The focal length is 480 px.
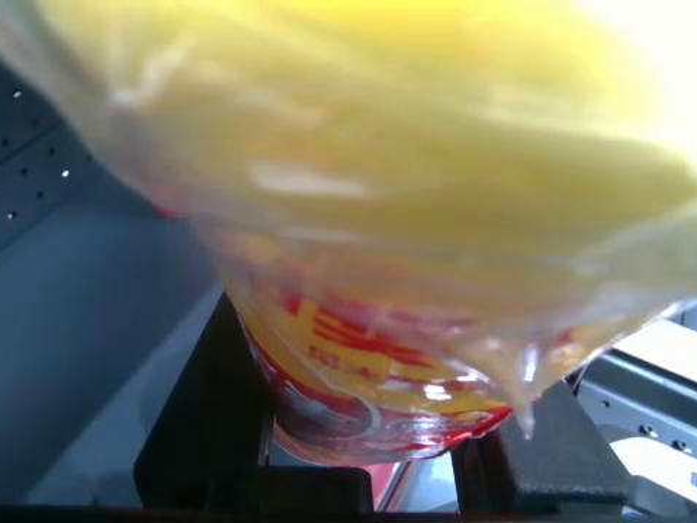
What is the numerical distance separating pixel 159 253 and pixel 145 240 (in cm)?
1.6

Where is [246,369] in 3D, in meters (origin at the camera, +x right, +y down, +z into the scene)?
(-0.017, 0.018, 0.078)

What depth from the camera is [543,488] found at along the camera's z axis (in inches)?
2.54

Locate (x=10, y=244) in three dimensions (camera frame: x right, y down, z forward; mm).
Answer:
(-236, -12, 315)

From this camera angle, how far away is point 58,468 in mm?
242

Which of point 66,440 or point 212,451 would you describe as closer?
point 212,451

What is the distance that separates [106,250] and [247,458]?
0.30 m

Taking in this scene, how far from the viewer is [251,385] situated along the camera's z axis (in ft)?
0.25

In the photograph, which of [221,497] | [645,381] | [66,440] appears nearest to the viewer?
[221,497]

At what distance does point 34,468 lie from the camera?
24.1cm

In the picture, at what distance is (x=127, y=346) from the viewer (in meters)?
0.28

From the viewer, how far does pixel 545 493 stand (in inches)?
2.54

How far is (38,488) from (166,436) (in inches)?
9.31

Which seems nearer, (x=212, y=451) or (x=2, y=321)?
(x=212, y=451)

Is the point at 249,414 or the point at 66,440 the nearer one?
the point at 249,414

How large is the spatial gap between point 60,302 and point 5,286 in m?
0.04

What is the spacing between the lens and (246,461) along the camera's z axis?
0.213 ft

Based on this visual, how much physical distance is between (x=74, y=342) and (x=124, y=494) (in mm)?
100

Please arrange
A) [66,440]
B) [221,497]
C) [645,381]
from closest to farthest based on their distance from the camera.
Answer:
[221,497]
[66,440]
[645,381]

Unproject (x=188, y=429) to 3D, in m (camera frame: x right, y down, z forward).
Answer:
(-0.024, 0.025, 0.068)

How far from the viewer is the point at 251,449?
6.7cm

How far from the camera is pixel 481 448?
0.245ft

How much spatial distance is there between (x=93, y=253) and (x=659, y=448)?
449 millimetres
